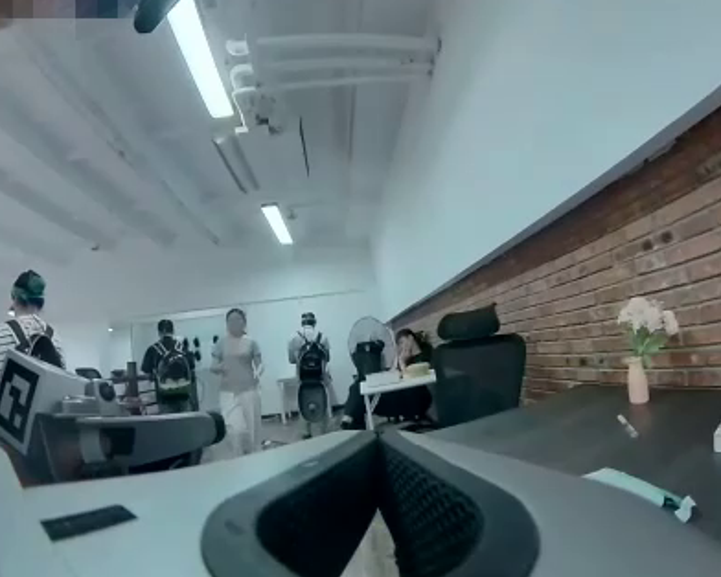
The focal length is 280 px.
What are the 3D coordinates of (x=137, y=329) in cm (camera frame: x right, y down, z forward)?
(-430.7, 76.8, 454.1)

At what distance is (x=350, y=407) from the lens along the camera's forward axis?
94.05 inches

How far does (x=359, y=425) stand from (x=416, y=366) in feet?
2.443

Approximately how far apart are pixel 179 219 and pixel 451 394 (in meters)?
4.935

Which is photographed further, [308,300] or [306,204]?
[308,300]

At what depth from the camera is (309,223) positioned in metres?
4.509

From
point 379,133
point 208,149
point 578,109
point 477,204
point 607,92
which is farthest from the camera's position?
point 208,149

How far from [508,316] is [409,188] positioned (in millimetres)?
1628

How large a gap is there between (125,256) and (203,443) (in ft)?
22.070

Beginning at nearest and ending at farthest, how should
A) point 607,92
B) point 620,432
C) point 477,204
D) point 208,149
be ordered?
point 620,432 < point 607,92 < point 477,204 < point 208,149

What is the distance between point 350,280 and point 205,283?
276.2 cm

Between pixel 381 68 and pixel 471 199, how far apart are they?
3.686 feet

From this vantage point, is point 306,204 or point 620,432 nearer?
point 620,432

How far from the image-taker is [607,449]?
0.394 meters

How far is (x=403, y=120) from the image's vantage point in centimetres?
240.6

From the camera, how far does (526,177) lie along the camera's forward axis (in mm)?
966

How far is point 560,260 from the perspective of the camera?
3.278 ft

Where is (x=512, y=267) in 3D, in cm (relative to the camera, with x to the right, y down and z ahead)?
(81.2, -11.7, 135.0)

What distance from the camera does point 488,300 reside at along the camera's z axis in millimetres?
1627

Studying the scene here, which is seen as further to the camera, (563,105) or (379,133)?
(379,133)

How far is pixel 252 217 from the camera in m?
4.640

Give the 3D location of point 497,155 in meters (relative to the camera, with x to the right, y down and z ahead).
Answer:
(0.635, -0.634, 1.134)

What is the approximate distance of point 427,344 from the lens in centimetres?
283.5
